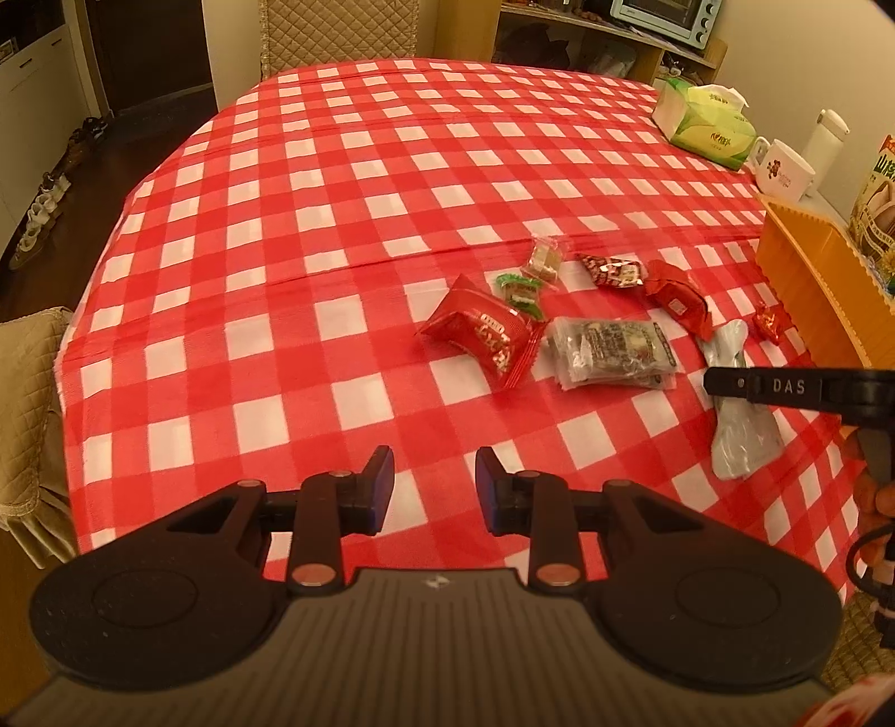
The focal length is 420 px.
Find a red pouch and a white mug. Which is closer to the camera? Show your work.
Red pouch: pixel (476, 321), depth: about 21.6 cm
White mug: pixel (769, 160), depth: about 41.6 cm
Depths: 21.6 < 41.6
Closer to the camera: red pouch
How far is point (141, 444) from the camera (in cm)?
18.6
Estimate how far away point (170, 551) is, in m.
0.058
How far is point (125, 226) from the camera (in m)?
0.278
